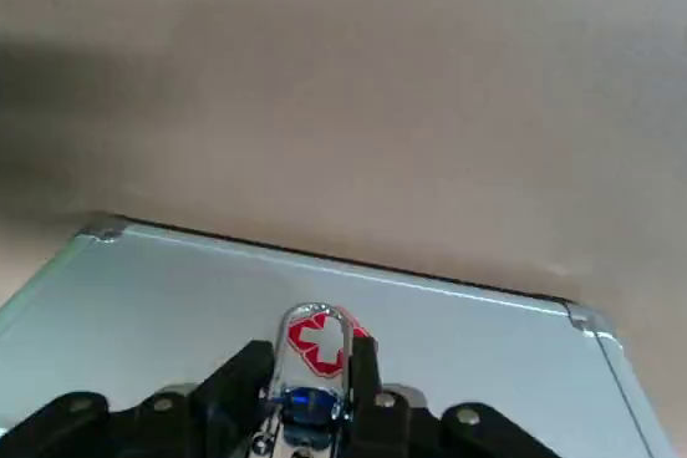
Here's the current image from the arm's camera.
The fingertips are 76 mm off the table.
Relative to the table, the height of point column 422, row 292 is 17 mm.
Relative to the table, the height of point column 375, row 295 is 25 mm.
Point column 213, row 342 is 66 mm above the table.
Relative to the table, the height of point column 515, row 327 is 27 mm.
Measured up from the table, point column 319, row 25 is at 0 mm.
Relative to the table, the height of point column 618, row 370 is 41 mm.
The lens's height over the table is 185 mm.
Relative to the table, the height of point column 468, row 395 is 67 mm.
